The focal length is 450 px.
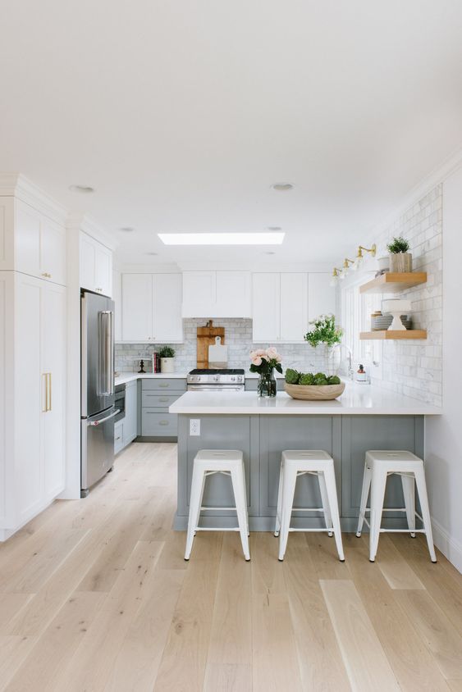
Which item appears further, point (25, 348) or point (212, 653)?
point (25, 348)

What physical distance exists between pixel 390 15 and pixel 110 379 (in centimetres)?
370

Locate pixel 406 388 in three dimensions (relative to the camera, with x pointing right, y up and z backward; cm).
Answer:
(140, -34, -360)

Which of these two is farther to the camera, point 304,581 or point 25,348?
point 25,348

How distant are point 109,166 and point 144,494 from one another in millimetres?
2735

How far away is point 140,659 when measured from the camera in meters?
1.88

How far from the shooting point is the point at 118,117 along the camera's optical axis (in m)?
2.23

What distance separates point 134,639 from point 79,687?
0.32 meters

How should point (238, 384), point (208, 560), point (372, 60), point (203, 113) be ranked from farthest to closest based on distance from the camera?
point (238, 384), point (208, 560), point (203, 113), point (372, 60)

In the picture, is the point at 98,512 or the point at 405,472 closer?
the point at 405,472

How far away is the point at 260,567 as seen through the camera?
2.68 meters

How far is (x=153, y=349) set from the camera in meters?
6.75

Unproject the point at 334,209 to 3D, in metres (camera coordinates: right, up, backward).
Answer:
(0.86, 1.13, -3.73)

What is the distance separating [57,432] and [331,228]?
123 inches

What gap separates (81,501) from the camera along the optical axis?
12.7ft

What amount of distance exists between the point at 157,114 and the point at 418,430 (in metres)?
2.64

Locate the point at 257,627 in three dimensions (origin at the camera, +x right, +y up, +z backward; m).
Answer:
(0.12, -1.32, -2.10)

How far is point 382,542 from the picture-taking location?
305 centimetres

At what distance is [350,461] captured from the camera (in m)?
3.23

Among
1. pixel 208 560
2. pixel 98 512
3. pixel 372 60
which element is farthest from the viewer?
pixel 98 512

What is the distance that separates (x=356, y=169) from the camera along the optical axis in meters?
2.90

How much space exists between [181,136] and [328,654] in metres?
2.59

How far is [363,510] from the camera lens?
3012mm
